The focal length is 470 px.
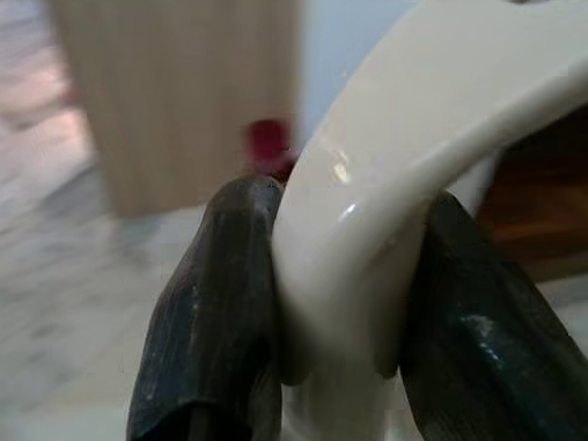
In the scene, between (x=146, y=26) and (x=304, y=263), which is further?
(x=146, y=26)

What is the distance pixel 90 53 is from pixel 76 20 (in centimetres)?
6.2

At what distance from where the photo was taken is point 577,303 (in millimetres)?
951

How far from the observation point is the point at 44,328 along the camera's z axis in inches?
35.74

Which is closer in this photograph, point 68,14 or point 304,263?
point 304,263

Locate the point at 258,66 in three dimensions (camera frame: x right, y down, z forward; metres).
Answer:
(-0.072, -0.313, 0.932)

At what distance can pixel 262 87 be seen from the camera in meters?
0.97

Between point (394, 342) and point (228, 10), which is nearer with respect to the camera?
point (394, 342)

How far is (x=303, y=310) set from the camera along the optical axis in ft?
0.20

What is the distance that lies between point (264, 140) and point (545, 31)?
77.7 centimetres

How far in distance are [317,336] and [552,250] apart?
33.69 inches

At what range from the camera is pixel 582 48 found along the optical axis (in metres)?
0.07

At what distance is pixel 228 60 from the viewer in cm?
91.0

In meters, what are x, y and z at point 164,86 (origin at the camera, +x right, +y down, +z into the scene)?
(-0.259, -0.270, 0.916)

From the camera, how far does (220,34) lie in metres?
0.87

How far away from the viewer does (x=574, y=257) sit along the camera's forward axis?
0.82 meters

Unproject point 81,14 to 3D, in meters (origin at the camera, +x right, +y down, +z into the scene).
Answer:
(-0.380, -0.369, 0.802)

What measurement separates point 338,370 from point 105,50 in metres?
0.92

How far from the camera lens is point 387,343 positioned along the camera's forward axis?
0.07 m

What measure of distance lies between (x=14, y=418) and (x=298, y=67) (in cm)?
82.7

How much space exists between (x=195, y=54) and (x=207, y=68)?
0.125 feet
